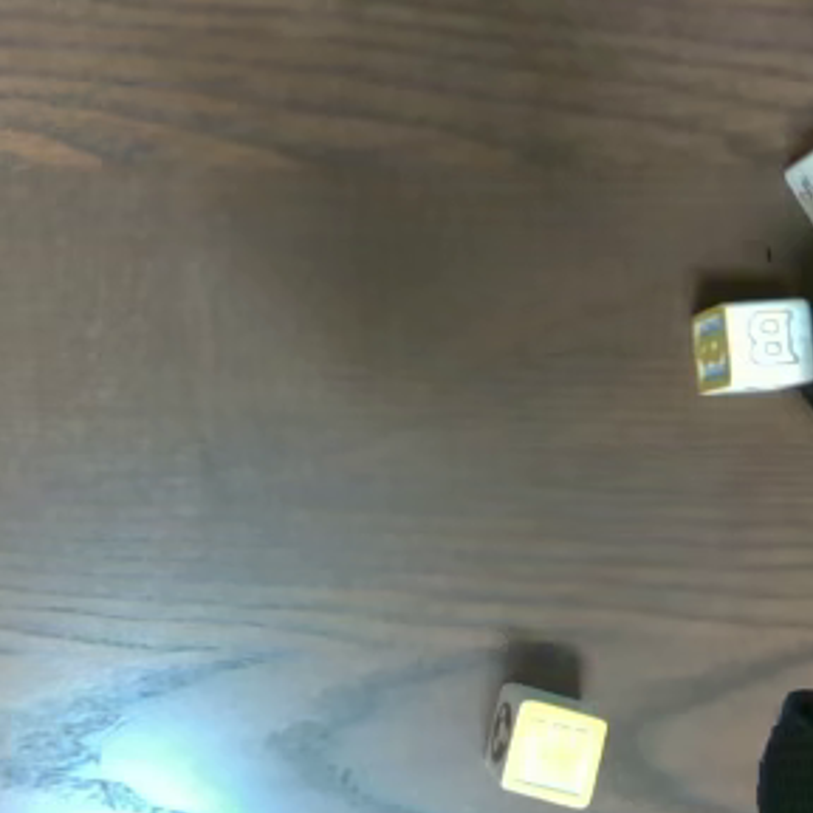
* **the pale block seen at (549, 735) grasp width:** 1.4 inches
